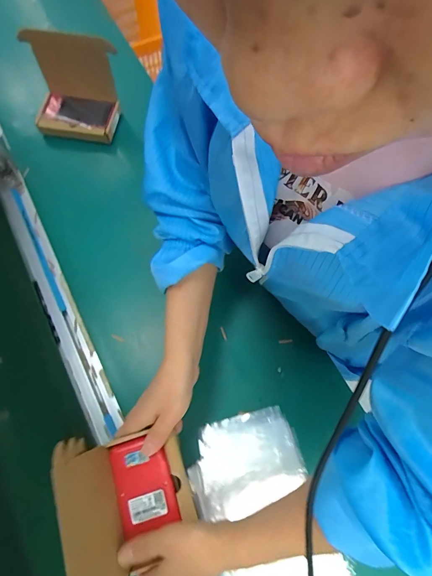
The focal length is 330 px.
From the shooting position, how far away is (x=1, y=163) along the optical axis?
23.94 inches

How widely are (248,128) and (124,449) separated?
35.8 cm

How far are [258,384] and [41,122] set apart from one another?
2.069 ft

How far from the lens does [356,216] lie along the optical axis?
19.2 cm

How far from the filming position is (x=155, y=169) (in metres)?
0.356

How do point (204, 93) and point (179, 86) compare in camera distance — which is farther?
point (179, 86)

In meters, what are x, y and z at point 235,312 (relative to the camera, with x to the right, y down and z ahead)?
(0.030, 0.037, 0.502)

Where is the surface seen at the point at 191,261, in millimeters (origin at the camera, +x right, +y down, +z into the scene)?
(-27, -29, 368)

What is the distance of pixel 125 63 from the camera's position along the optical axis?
729mm

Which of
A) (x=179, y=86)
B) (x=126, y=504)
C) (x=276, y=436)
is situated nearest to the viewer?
(x=179, y=86)

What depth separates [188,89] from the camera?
0.814ft

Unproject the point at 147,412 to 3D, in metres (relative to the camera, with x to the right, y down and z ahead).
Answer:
(-0.076, 0.137, 0.369)

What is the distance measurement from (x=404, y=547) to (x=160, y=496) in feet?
0.829

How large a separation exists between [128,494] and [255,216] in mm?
336

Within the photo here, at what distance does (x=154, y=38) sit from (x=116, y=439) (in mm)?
2099

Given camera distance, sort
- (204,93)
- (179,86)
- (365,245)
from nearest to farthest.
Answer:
(365,245)
(204,93)
(179,86)

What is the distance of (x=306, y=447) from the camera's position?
0.447m

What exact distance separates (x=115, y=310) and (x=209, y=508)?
14.10 inches

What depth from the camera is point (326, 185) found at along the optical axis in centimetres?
22.4

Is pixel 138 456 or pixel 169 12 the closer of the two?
pixel 169 12

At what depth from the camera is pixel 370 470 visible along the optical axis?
237mm

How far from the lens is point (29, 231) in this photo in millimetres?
578

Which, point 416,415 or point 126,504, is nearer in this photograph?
point 416,415
